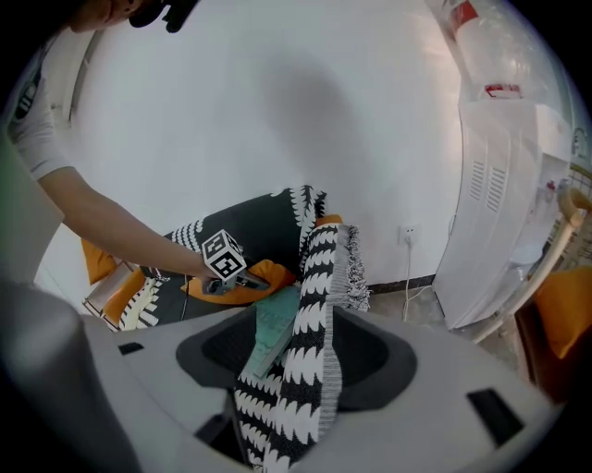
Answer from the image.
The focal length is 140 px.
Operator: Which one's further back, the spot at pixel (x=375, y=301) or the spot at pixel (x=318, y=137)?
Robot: the spot at pixel (x=375, y=301)
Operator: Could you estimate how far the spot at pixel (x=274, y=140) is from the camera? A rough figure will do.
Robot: roughly 37 centimeters
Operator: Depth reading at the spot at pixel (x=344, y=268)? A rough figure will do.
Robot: roughly 25 centimeters
